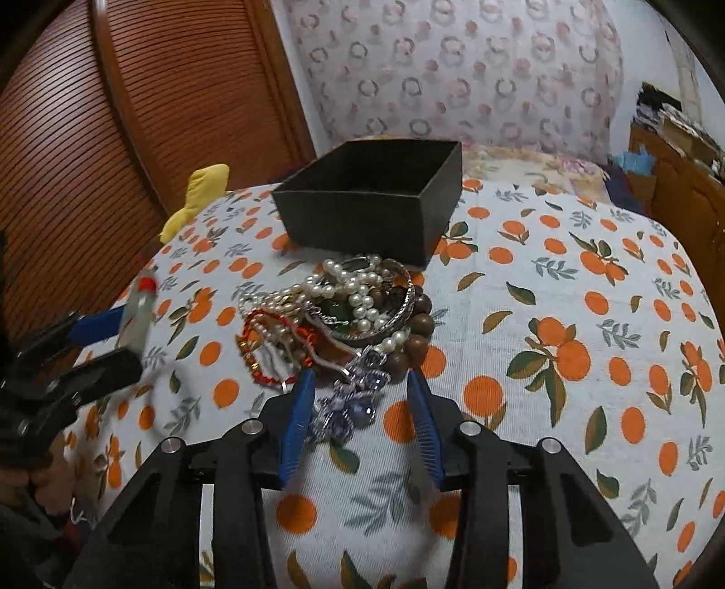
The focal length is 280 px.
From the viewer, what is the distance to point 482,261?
0.615 ft

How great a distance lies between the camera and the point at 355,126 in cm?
186.0

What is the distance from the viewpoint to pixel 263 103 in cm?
91.7

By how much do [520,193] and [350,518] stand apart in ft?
1.011

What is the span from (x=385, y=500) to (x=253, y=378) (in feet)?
0.348

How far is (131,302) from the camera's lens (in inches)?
5.31

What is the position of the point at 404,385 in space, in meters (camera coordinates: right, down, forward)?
(0.023, 0.042, 0.140)

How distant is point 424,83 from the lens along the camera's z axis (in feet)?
4.653

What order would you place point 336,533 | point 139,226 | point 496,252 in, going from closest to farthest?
1. point 336,533
2. point 496,252
3. point 139,226

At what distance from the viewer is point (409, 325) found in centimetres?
14.9

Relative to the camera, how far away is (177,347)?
19.5 centimetres

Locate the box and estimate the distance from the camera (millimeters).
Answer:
(376, 199), 166 millimeters

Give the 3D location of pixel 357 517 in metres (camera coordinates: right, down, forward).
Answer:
(-0.002, 0.095, 0.099)

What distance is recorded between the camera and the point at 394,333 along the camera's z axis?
14.4 cm

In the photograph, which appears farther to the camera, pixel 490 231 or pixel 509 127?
pixel 509 127

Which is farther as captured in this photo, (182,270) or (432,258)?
(182,270)

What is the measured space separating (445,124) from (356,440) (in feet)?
6.847

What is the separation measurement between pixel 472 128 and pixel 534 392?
2035 millimetres
